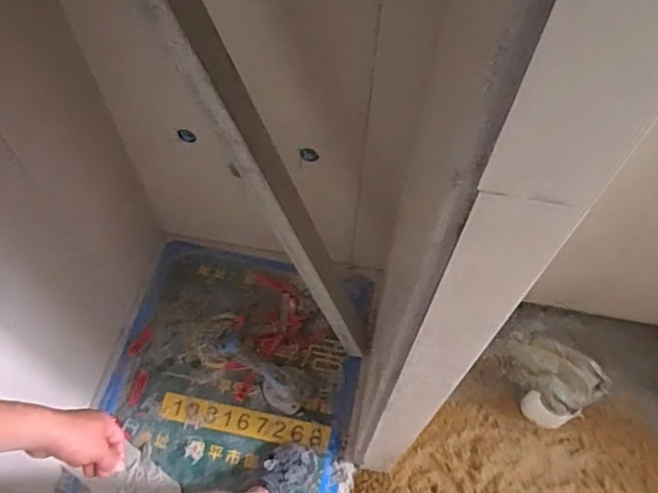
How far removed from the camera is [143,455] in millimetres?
1328

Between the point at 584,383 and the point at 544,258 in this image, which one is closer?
the point at 544,258

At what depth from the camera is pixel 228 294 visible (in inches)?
60.98

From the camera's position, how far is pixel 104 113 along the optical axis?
1.23 metres

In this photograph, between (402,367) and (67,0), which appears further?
(67,0)

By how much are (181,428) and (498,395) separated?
84.1 centimetres

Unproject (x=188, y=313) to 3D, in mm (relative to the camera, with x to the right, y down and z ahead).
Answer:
(-393, 188, 1511)

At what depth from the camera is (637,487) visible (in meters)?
1.36

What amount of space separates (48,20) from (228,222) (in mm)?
682

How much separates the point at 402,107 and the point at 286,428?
0.84 m

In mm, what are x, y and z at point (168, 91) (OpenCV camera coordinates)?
(-322, -312, 1087)

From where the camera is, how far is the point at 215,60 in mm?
778

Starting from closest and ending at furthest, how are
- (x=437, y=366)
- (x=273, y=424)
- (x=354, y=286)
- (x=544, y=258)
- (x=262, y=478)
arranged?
(x=544, y=258), (x=437, y=366), (x=262, y=478), (x=273, y=424), (x=354, y=286)

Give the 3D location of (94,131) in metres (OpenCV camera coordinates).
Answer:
(-0.541, -0.266, 1.248)

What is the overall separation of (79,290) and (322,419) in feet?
2.32

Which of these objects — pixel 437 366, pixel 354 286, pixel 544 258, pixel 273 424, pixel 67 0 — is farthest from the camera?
pixel 354 286

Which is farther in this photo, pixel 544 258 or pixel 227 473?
pixel 227 473

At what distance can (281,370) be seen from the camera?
4.553ft

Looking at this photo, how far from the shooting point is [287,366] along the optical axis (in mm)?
1429

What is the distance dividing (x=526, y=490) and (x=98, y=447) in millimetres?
1067

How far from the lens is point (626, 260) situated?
1411 mm

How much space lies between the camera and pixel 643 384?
158.3cm
